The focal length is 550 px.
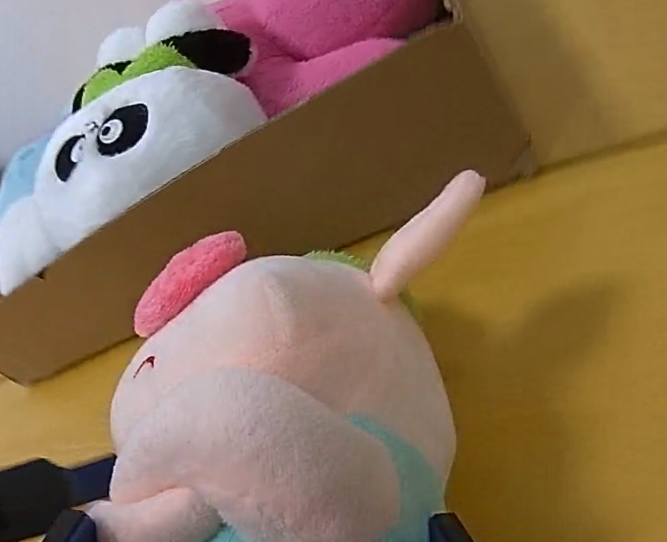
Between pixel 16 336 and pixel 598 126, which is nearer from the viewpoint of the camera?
pixel 598 126

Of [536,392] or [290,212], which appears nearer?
[536,392]

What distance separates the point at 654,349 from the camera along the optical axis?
0.590ft

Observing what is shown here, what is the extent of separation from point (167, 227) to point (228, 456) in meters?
0.194

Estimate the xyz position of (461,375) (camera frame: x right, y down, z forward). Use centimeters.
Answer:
(5.3, 4.1, 21.7)

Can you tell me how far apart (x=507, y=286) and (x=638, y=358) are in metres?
0.070

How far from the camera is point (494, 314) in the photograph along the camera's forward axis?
0.229 metres

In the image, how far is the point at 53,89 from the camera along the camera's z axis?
3.555 feet

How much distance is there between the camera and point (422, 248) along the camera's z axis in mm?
163

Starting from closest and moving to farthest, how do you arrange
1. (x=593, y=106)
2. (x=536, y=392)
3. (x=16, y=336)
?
(x=536, y=392) < (x=593, y=106) < (x=16, y=336)

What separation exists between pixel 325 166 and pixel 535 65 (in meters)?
0.192

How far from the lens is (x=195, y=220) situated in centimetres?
27.1

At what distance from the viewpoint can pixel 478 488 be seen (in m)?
0.181

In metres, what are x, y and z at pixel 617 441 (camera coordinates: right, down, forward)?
(0.101, 0.054, 0.166)

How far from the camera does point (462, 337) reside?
0.230 meters

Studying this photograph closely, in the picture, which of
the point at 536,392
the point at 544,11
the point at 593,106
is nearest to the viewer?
the point at 536,392

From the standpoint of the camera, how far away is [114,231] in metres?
0.273

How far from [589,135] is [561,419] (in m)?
0.166

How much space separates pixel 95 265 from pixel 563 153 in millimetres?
265

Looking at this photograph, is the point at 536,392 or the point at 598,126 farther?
the point at 598,126

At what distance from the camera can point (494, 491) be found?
177mm

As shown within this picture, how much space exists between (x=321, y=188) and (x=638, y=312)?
0.152m

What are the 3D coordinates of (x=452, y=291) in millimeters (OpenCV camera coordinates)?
(55, 8, 249)
